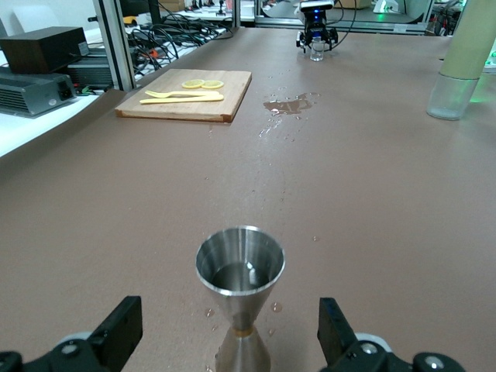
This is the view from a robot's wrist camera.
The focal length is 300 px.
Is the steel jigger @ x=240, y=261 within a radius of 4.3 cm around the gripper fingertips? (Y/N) Y
